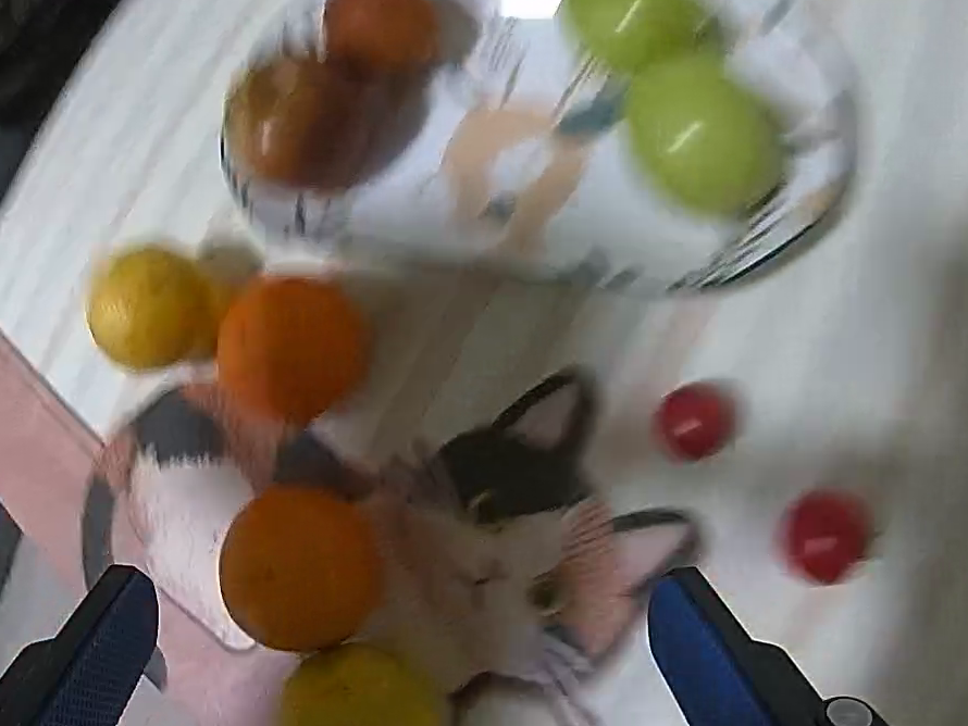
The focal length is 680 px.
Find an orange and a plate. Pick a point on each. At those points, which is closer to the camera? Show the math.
Orange: pixel (298, 565), depth ≈ 23.0 cm
Plate: pixel (510, 169), depth ≈ 26.6 cm
Compare the depths: 23.0 < 26.6
Answer: orange
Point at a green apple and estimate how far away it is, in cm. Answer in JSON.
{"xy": [709, 144], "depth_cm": 19.1}
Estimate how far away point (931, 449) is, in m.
0.189
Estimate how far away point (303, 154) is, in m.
0.257
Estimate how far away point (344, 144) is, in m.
0.263
